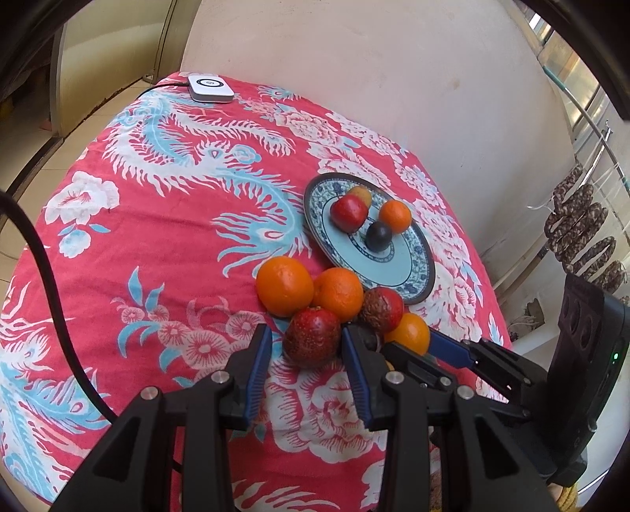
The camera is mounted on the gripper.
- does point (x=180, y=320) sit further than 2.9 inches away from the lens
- yes
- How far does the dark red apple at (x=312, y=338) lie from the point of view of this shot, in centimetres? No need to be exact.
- 11 centimetres
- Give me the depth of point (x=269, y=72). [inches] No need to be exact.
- 13 inches
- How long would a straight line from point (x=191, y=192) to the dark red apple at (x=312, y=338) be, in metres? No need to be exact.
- 0.14 metres
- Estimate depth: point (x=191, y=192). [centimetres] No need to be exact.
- 16 centimetres
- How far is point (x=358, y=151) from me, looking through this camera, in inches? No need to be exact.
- 13 inches
